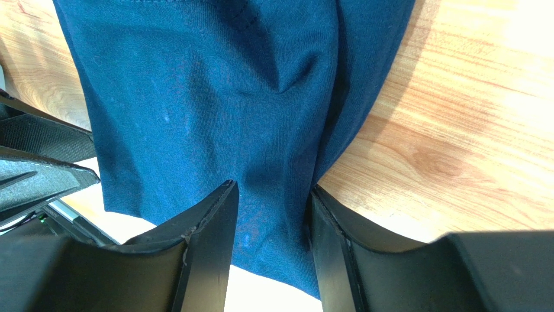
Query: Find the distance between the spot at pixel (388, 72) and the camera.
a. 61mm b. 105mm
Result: b
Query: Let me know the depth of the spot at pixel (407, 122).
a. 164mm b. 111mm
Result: b
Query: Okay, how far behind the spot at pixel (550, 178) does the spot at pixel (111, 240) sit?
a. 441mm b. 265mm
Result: b
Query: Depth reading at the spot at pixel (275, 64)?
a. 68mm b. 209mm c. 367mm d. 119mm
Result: d
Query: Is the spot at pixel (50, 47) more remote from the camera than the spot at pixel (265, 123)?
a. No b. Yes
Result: b
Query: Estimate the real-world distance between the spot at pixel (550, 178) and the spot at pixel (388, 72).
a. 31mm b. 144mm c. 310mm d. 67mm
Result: d
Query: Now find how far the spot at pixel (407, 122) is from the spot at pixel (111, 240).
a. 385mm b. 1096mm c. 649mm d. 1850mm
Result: a
